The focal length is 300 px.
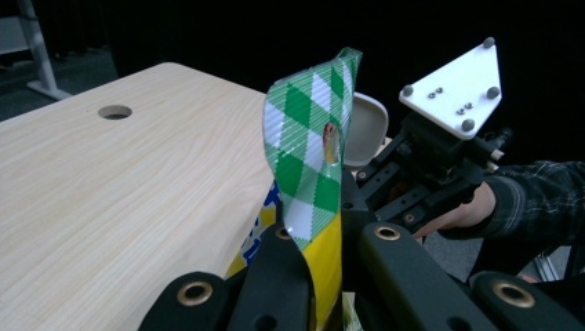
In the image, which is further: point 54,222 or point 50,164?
point 50,164

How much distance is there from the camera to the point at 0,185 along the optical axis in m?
0.34

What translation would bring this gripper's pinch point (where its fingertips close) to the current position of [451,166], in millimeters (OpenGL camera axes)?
(100, 7, -92)

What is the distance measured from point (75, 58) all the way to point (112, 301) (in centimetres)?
240.8

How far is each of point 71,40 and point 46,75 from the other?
606 mm

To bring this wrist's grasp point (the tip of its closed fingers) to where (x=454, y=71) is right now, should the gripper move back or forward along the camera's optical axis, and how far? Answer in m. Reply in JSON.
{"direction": "forward", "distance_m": 0.087}

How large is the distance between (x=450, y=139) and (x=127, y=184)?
0.36 meters

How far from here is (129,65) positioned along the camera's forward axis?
4.675 ft

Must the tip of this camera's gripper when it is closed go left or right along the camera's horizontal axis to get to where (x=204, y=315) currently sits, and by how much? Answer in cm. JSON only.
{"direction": "left", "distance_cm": 2.5}

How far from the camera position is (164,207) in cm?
36.0

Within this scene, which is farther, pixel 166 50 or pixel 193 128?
pixel 166 50

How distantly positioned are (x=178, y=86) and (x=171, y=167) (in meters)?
0.26

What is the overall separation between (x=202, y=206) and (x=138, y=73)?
15.67 inches

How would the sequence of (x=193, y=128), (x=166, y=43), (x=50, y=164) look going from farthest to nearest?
1. (x=166, y=43)
2. (x=193, y=128)
3. (x=50, y=164)

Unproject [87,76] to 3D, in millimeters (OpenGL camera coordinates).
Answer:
(-1321, 574, -1912)

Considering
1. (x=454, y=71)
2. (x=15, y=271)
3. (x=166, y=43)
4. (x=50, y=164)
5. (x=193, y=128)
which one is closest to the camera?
(x=454, y=71)

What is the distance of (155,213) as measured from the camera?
13.83 inches

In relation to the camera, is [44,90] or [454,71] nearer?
[454,71]

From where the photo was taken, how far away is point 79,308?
25.5 cm

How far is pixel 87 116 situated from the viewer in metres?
0.47

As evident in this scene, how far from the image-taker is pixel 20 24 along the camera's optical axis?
1.44 meters

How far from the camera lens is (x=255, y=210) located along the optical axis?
38.9 centimetres

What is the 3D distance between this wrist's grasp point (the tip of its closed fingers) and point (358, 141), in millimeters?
213

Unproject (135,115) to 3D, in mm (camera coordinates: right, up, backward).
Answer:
(-262, 84, -498)

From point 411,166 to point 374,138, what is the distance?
0.287 feet

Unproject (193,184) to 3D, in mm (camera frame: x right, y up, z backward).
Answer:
(-133, -25, -402)

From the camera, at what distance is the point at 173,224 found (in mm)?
345
